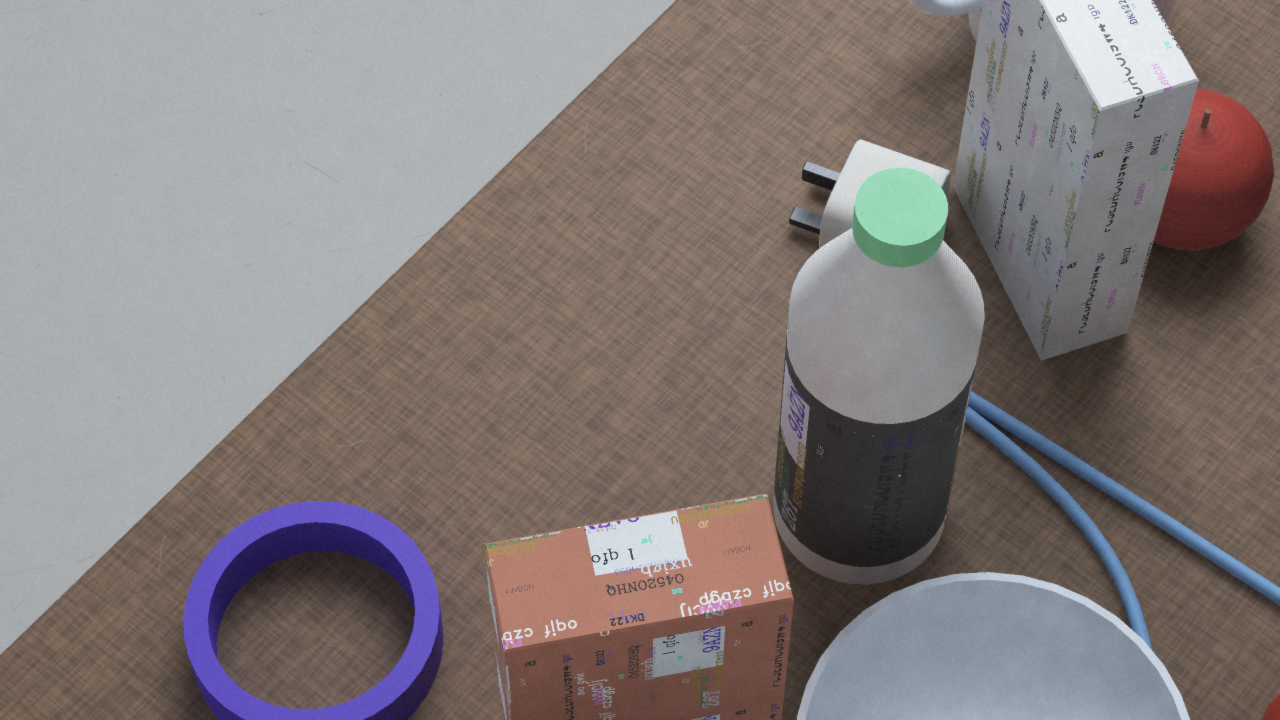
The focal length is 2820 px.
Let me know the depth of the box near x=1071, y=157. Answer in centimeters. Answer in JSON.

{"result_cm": 101.1}

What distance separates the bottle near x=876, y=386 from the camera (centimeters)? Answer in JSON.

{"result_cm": 94.0}

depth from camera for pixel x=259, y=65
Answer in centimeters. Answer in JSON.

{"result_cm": 235.4}

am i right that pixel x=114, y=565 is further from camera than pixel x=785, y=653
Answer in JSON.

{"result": true}

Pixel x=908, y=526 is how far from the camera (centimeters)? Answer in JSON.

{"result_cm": 103.1}

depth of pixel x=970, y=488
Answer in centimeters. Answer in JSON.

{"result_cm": 108.6}

